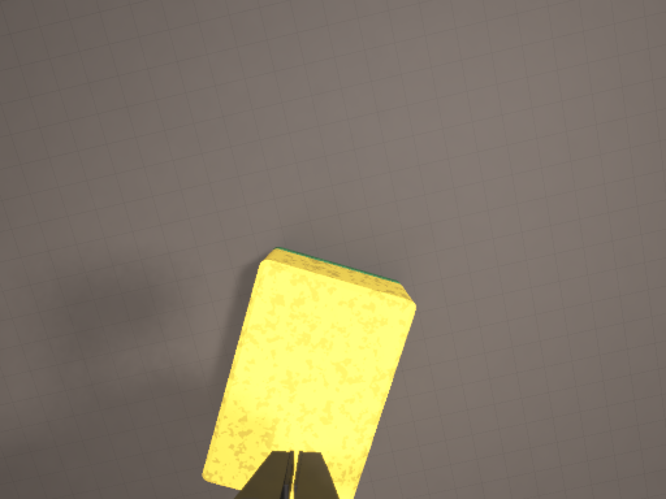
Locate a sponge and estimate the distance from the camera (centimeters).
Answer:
[310,368], 16.0 centimeters

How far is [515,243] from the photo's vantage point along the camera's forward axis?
192 mm

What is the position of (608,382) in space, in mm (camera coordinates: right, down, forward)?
(126, 61, 201)

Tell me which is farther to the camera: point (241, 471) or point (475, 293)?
point (475, 293)

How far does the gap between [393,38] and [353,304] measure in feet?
0.36

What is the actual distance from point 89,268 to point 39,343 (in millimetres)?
42

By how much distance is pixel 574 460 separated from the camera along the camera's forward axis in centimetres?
20.6

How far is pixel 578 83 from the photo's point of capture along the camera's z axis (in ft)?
0.60

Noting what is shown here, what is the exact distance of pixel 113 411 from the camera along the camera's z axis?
0.20 m

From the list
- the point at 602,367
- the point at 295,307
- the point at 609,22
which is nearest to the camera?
the point at 295,307

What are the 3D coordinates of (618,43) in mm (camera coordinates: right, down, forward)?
(117, -84, 180)

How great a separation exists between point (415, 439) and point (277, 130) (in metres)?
0.15

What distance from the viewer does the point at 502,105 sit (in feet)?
0.60

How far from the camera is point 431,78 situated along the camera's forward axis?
0.596ft

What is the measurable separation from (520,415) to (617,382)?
0.151 ft

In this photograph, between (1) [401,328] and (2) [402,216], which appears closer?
(1) [401,328]

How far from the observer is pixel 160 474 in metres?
0.21

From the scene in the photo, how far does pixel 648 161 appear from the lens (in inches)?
7.35
